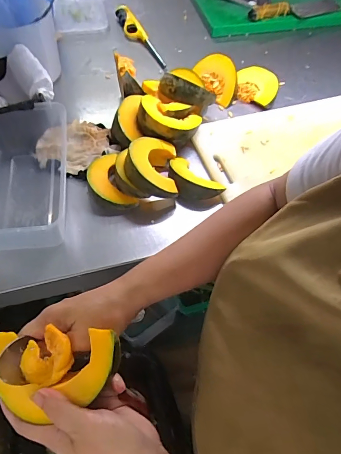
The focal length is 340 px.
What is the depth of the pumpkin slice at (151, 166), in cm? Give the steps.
Opposite edges: (151, 137), (151, 196)
Actual span ≈ 10.2 cm
Span in the image = 196 − 137 = 59 px
Depth = focal length × actual span / span in the image = 340 × 10.2 / 59 = 58.8 cm
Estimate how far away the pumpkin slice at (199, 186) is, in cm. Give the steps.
Opposite edges: (168, 165), (219, 200)
Actual span ≈ 10.8 cm
Span in the image = √((219 − 168)² + (200 − 165)²) = 62 px
Depth = focal length × actual span / span in the image = 340 × 10.8 / 62 = 59.2 cm
